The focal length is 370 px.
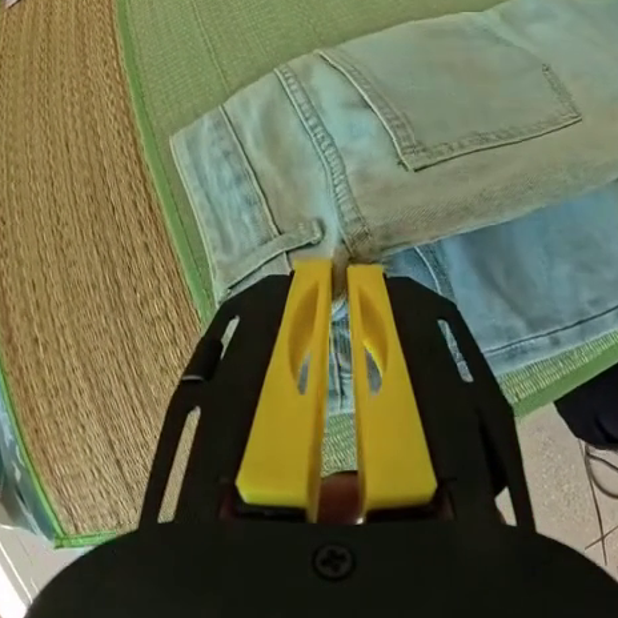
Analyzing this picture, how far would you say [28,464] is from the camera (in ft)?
1.225

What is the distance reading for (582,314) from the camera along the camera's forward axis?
28.5 centimetres

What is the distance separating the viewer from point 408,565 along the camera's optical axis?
0.049 m

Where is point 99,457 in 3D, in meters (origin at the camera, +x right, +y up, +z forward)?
(-0.232, -0.166, 0.365)

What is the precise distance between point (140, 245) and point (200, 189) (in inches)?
3.65

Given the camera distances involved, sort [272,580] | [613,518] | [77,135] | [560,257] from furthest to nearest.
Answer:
[613,518]
[77,135]
[560,257]
[272,580]

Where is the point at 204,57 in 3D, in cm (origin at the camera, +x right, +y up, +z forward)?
(-12.8, 29.1, 37.2)

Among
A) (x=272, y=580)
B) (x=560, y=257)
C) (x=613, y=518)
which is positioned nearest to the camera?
(x=272, y=580)

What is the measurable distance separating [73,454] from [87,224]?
0.861 feet

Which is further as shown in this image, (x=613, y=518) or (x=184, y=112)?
(x=613, y=518)

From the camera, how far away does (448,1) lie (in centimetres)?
33.8

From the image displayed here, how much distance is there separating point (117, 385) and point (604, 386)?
1.714 ft

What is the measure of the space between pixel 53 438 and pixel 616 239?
637mm

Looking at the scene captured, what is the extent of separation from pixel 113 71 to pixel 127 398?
0.399 metres

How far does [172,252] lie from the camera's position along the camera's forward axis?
363mm

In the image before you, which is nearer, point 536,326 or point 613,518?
point 536,326

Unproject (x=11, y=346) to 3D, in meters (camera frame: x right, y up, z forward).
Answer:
(-0.373, -0.053, 0.387)

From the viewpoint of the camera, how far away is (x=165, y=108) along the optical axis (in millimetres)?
374

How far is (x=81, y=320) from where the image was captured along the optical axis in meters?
0.376

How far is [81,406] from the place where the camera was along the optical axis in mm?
371

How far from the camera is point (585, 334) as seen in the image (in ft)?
0.941

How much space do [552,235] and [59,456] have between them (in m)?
0.573

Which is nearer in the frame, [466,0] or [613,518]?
[466,0]
